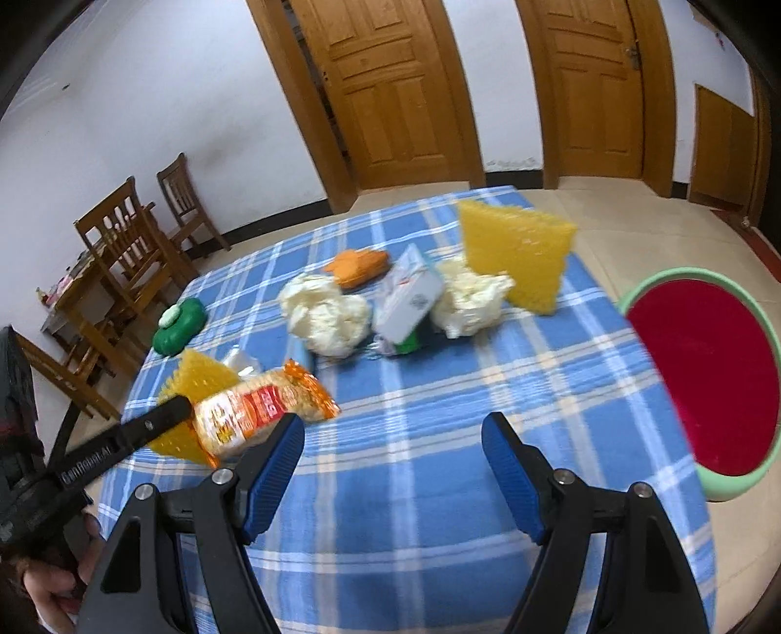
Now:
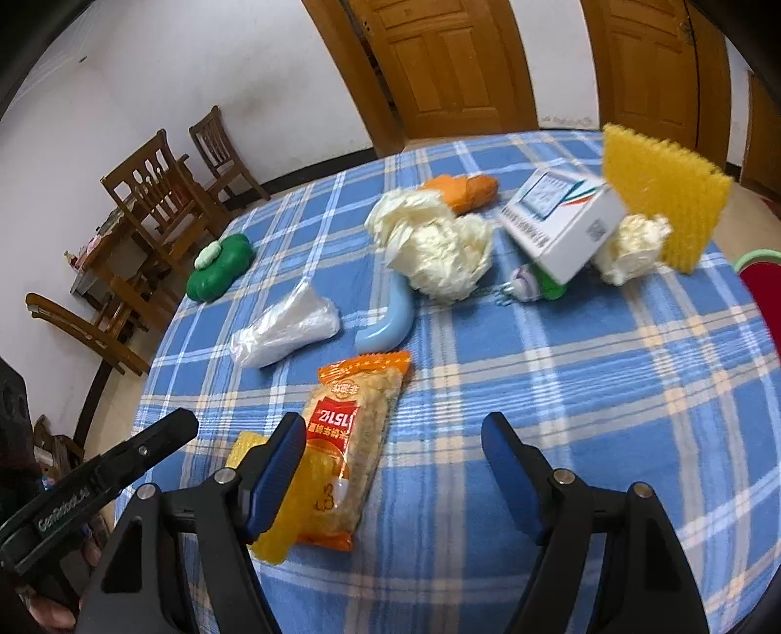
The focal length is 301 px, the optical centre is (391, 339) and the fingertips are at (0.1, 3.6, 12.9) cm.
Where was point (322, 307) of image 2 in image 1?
[249, 366]
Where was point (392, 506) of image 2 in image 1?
[289, 500]
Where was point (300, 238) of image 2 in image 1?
[242, 305]
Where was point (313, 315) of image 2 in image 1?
[243, 372]
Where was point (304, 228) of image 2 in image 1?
[245, 296]
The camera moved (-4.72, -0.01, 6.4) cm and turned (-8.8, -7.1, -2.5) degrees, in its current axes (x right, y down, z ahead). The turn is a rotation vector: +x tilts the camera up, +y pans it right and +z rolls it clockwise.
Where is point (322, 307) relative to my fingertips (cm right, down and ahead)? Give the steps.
Match in image 1: (249, 366)
Lens distortion: too large to triangulate
Depth by eye ≈ 17.9 cm
Right of the camera = (x - centre x) * depth / focal length = (322 - 391) * 17.9 / 301 = -4.1 cm
Down from the camera = (y - centre y) * depth / focal length = (307 - 339) * 17.9 / 301 = -1.9 cm
From the fingertips = (right, down, depth) - fingertips = (-4.1, -1.9, 17.9) - (0.1, 3.6, 12.9) = (-4.2, -5.5, 5.0) cm
Between the fingers? no
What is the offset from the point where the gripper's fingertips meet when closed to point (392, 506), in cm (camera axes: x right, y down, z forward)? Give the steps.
Match in image 1: (289, 500)
Lens distortion: too large to triangulate
Depth by eye ≈ 11.9 cm
Right of the camera ≈ 0.0 cm
Down from the camera ≈ 7.5 cm
From the fingertips = (right, down, depth) - fingertips = (0.0, 7.5, 11.9) - (0.1, 3.6, 12.9) = (-0.1, 3.9, -1.0) cm
Between the fingers? no
